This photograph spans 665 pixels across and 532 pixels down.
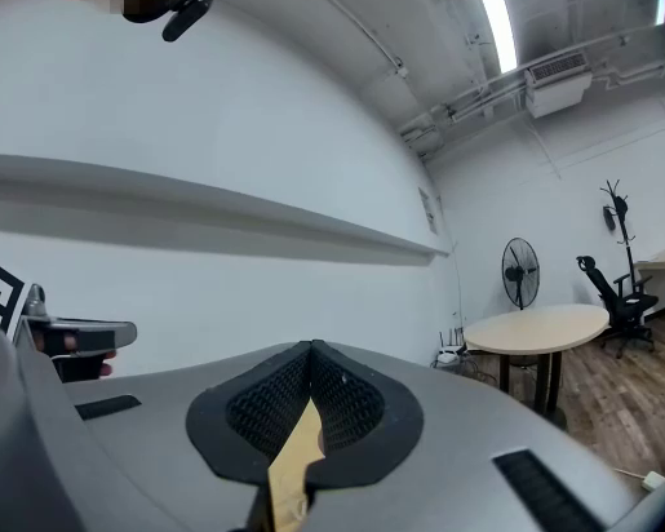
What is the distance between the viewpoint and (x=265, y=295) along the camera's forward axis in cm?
69.1

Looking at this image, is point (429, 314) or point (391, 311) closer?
point (391, 311)

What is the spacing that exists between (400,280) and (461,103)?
2438 mm

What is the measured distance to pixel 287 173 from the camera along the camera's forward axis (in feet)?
2.177

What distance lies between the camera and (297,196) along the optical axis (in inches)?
26.72

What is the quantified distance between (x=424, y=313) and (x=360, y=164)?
1521 millimetres

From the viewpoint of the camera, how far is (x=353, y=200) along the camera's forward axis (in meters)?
0.970

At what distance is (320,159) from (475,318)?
2886mm

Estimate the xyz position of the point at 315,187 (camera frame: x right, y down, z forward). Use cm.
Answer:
(-6.6, -32.5, 76.7)

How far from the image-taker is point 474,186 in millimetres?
2454

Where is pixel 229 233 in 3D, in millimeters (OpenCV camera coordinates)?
(-363, -112, 619)

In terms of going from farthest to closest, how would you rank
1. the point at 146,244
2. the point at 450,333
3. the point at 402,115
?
the point at 450,333
the point at 402,115
the point at 146,244

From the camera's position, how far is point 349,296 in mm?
1053

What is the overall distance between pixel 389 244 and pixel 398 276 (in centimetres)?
27.4

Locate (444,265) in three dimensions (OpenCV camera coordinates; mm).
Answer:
(1639, 13, 2700)

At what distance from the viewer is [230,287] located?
23.52 inches

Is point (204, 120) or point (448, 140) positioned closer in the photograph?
point (204, 120)

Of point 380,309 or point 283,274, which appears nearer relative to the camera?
point 283,274

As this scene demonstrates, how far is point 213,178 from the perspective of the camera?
447mm

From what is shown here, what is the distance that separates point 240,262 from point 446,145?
3.522 metres

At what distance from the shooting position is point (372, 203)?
3.712 feet

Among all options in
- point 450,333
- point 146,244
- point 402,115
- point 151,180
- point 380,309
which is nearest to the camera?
point 151,180

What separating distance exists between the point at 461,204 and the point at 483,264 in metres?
0.915
